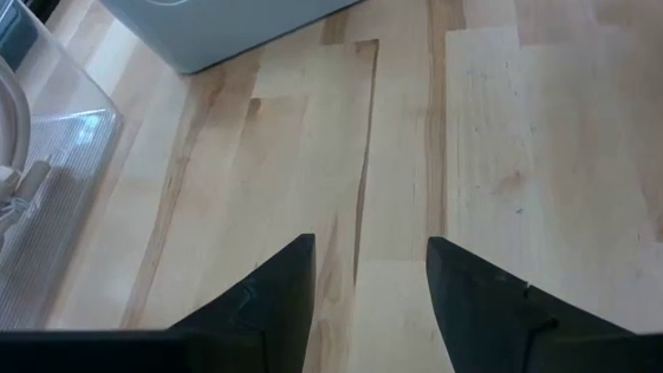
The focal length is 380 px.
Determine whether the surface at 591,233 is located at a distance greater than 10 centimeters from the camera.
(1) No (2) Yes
(2)
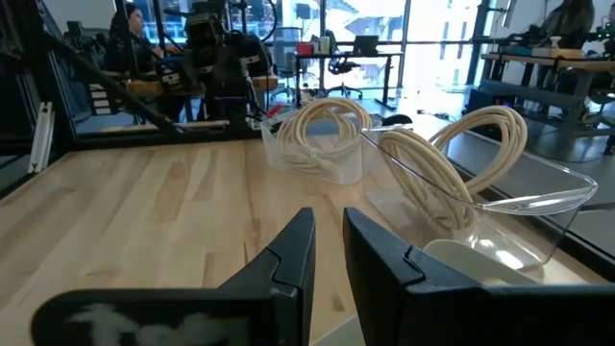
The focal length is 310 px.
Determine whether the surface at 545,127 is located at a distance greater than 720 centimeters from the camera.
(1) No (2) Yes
(1)
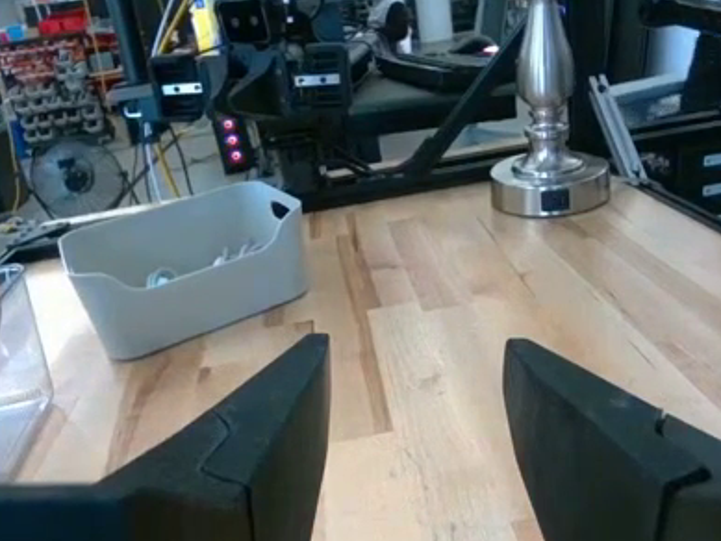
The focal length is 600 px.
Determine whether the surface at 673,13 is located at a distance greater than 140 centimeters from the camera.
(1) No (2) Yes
(1)
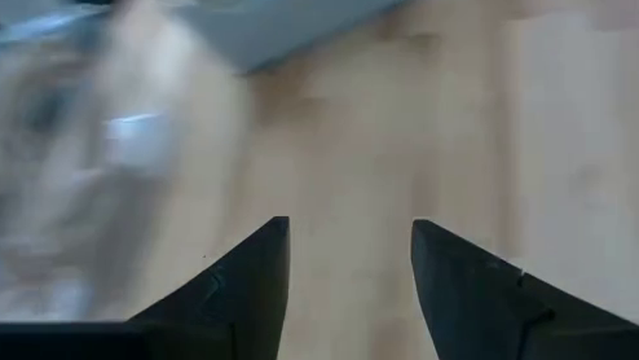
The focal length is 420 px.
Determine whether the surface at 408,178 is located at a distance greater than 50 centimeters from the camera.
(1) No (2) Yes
(1)
